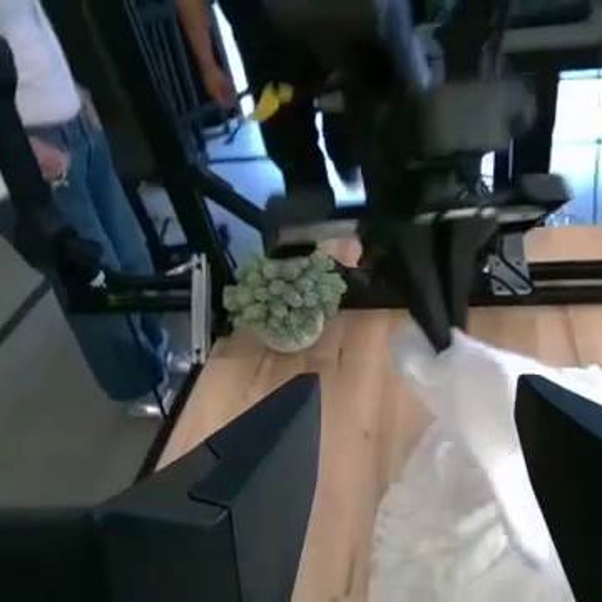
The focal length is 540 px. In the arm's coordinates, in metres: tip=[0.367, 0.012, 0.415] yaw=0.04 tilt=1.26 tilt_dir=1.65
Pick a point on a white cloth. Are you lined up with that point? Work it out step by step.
White cloth: at (464, 545)
Going straight down, the gripper lands: below the picture
Gap right in the picture ≈ 0.023 m
Gap up in the picture ≈ 0.131 m
Picture right, in the arm's axes = (cos(yaw), sin(yaw)) = (cos(0.04), sin(0.04)) = (0.999, 0.040)
Picture up, in the arm's axes = (-sin(yaw), cos(yaw)) = (-0.040, 0.999)
Move = gap right × picture right + gap up × picture up = 0.023 × (0.999, 0.040) + 0.131 × (-0.040, 0.999) = (0.018, 0.132) m
Goal = tip + move = (0.367, 0.012) + (0.018, 0.132) = (0.385, 0.144) m
Length of the move = √(0.018² + 0.132²) = 0.133 m
Lined up (within 0.02 m)? 0.133 ≥ 0.02, so no
